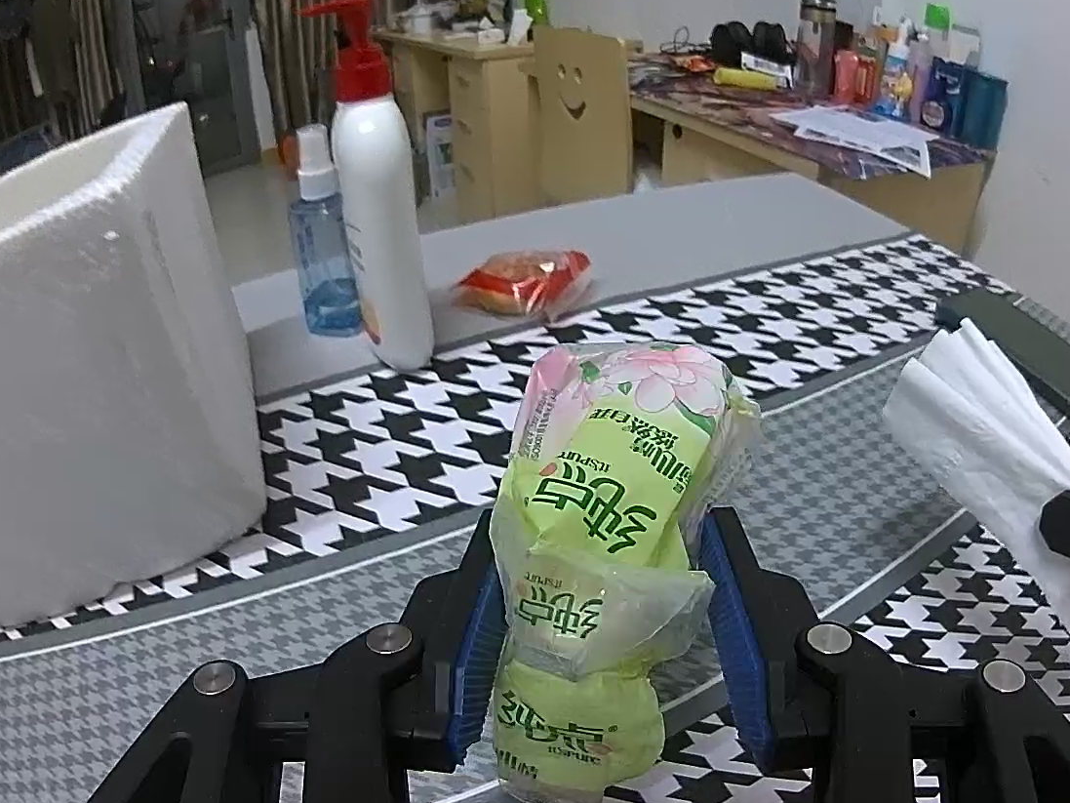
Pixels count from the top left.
**Someone faces the lens and wants the red-and-orange snack packet at [530, 281]. Starting from the white tissues, which way should they reach, their right or left?**
Right

**Suppose the camera were aimed squarely at the white tissues. Which way, left or right, should it pan to center the small blue spray bottle at [320, 247]?**
Left

**With a horizontal ruler's zero at the left edge of the photo, which has the larger reading, the small blue spray bottle at [320, 247] or the red-and-orange snack packet at [530, 281]?**
The red-and-orange snack packet

**With focus locked on the small blue spray bottle at [320, 247], does the white tissues sit behind the focus or in front of the focus?**
In front of the focus

**Working up from the photo's lower edge, would the small blue spray bottle at [320, 247] be met sooner than the white tissues?**
No

